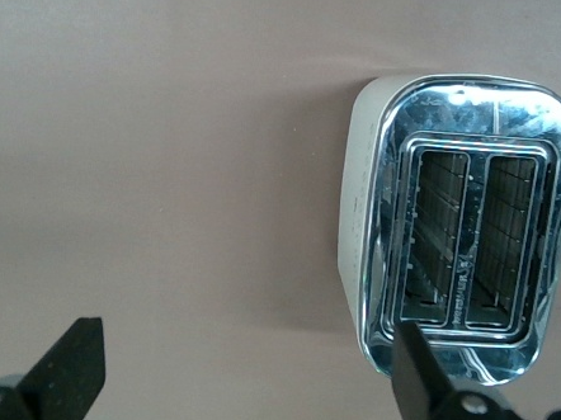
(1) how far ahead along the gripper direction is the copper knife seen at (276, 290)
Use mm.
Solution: I can't answer that: there isn't a copper knife in the photo.
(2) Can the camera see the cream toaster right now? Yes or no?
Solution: yes
